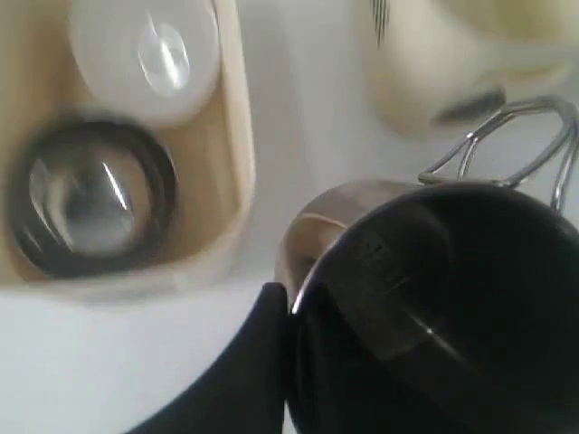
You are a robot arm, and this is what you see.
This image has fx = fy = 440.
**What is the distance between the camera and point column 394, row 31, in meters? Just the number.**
0.357

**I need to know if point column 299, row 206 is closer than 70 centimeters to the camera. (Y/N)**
Y

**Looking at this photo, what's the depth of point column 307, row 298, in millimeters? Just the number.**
104

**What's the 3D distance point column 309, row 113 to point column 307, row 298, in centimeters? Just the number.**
36.2

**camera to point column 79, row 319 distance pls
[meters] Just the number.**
0.370

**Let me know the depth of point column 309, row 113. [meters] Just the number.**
0.449

